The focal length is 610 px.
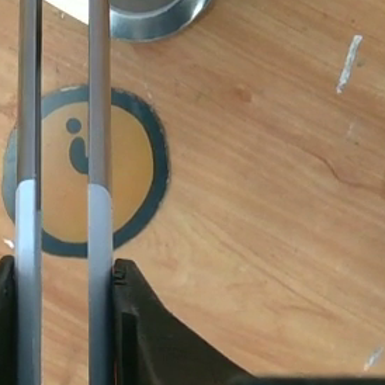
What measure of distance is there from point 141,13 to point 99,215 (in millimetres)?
162

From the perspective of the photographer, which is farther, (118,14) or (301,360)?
(301,360)

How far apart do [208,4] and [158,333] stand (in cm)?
21.5

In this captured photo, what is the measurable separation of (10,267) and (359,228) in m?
0.207

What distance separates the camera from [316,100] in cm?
28.7

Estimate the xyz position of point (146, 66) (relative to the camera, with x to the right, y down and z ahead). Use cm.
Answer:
(-2.2, -6.0, 28.8)

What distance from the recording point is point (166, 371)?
0.262ft

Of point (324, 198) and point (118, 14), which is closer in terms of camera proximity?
point (118, 14)

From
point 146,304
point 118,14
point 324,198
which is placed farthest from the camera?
point 324,198

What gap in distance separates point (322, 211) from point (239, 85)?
7.1cm

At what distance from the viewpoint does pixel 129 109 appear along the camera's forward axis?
0.291 metres

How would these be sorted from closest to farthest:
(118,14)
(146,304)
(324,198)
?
(146,304) < (118,14) < (324,198)

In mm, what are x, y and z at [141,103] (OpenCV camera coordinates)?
(-25, -43, 290)

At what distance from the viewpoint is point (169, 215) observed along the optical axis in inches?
11.92

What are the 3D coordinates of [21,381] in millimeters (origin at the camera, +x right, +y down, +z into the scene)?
(-33, 37, 114)

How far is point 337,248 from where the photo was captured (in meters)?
0.302

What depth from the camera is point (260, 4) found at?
28.0 cm

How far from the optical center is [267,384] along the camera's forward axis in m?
0.036

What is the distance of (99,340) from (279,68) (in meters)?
0.193

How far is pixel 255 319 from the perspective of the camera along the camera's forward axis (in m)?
0.312

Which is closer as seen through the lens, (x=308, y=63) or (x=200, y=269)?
(x=308, y=63)

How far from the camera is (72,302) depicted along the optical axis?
31.6 cm

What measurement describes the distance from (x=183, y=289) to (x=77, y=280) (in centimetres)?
5.5
